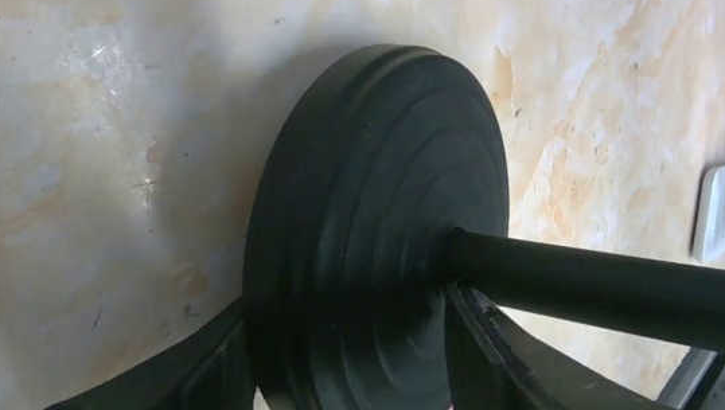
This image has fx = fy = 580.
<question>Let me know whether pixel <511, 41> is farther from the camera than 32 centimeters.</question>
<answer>no</answer>
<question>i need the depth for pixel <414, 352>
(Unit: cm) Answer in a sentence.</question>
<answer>Seen from the camera, pixel <414, 352> lies at a depth of 15.4 centimeters.</answer>
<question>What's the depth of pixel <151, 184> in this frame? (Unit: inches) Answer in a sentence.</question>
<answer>The z-distance from the camera to pixel <151, 184> is 5.1 inches.</answer>
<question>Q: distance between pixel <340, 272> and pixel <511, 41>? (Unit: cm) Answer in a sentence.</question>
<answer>The vector from pixel <340, 272> to pixel <511, 41> has a length of 12.7 centimeters.</answer>
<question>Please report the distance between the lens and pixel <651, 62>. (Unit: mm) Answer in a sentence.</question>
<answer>Along the camera's viewing axis, pixel <651, 62> is 303 millimeters out.</answer>
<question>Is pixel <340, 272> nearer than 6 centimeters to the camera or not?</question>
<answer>no</answer>
